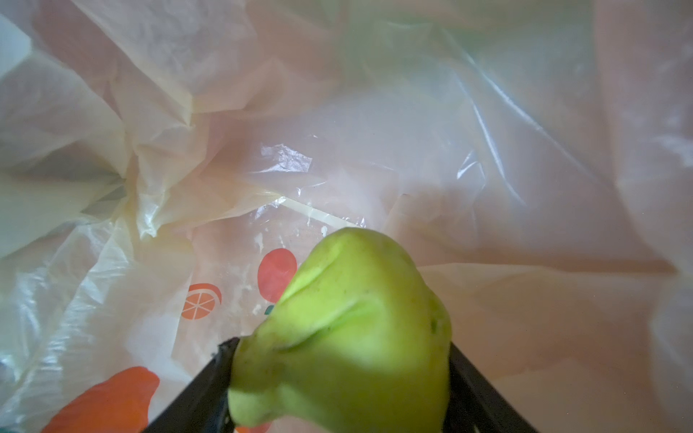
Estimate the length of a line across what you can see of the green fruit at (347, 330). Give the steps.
Actual size: about 6.3 cm
Opposite edges: (258, 327), (451, 334)
Size in the image = sqrt((451 - 258)^2 + (334 - 327)^2) = 193 px
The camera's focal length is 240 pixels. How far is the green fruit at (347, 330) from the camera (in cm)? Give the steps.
Depth = focal length * actual size / size in the image = 240 * 6.3 / 193 = 7.8 cm
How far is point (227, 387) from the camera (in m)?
0.08
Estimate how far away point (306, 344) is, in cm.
7.3
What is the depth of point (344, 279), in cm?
7.6
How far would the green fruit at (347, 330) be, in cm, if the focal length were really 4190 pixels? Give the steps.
Depth = focal length * actual size / size in the image = 4190 * 6.3 / 193 = 136.8 cm
